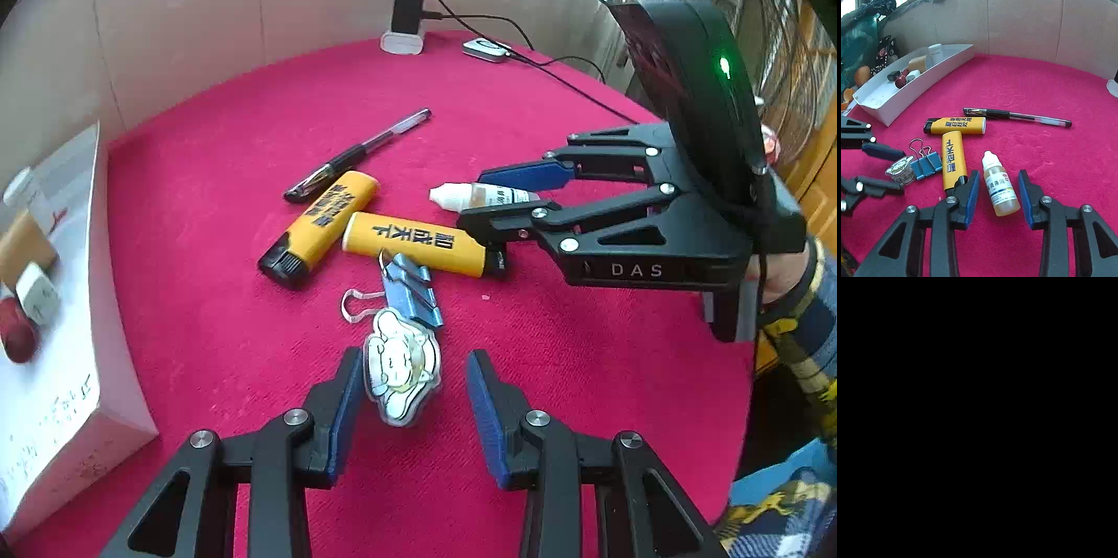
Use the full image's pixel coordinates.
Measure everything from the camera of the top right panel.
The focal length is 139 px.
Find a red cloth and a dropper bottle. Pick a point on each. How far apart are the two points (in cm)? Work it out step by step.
Red cloth: at (1067, 165), depth ≈ 13.1 cm
Dropper bottle: at (1000, 184), depth ≈ 10.2 cm
Difference in the image plane ≈ 7.2 cm
Depth difference = 13.1 − 10.2 = 2.9 cm
Distance = √(difference in the image plane² + depth difference²) = √(7.2² + 2.9²) = 7.8 cm
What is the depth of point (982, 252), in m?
0.08
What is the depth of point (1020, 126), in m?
0.17
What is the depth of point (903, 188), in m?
0.12
